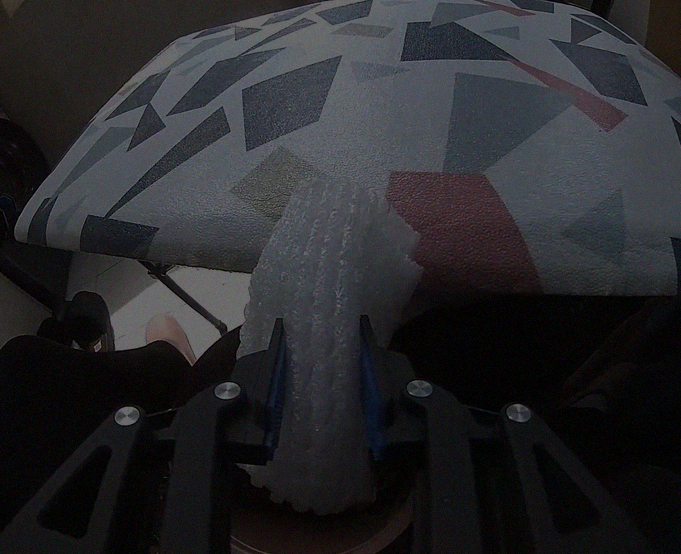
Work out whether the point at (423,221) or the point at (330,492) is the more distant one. The point at (423,221) is further.
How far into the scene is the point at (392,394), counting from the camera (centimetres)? Roughly 8.2 cm from the viewpoint.
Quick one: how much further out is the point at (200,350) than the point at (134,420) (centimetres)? Depth difference is 65.3 cm.
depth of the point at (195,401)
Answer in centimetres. I'd say 7.4 cm.
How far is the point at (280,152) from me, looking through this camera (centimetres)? 21.9 cm from the camera.
